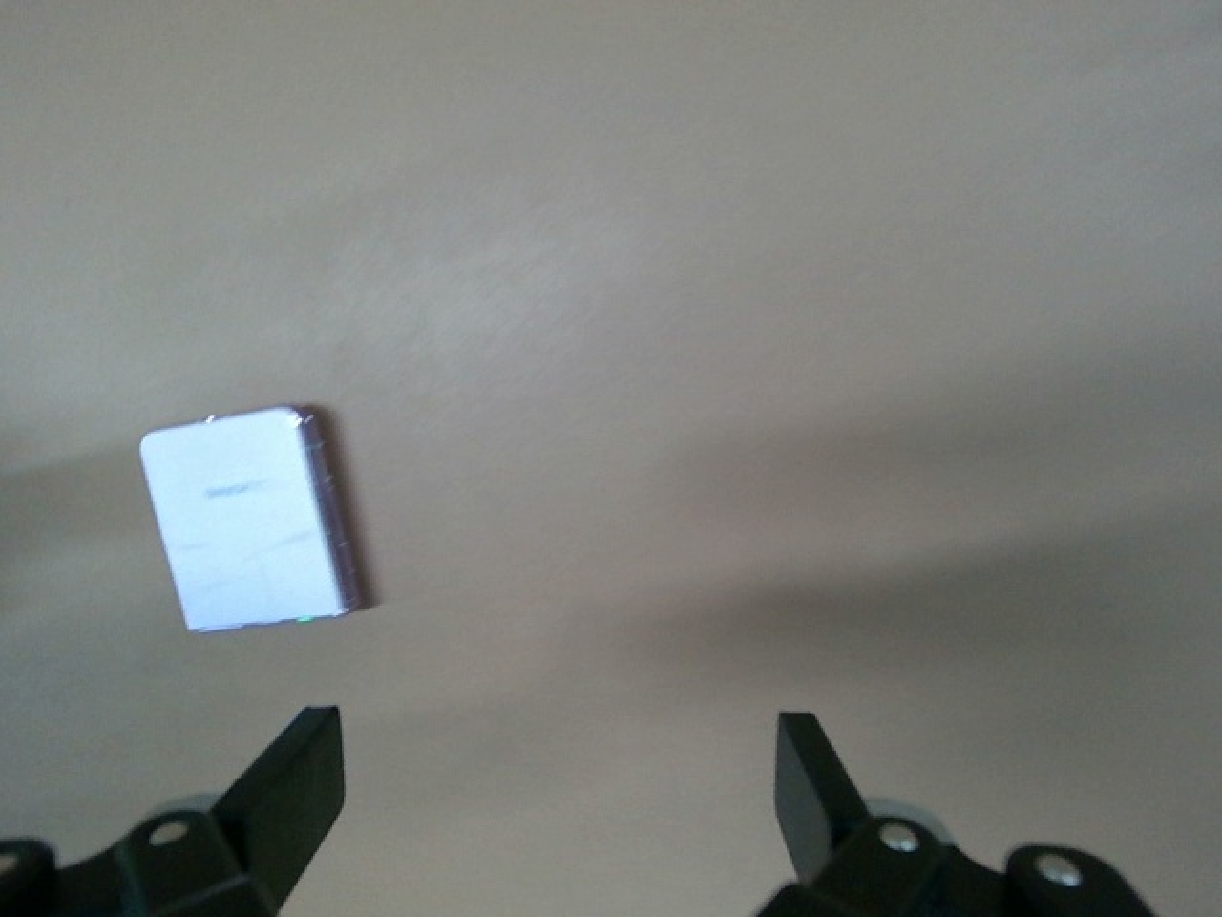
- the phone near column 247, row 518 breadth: 76 mm
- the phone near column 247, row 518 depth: 293 mm
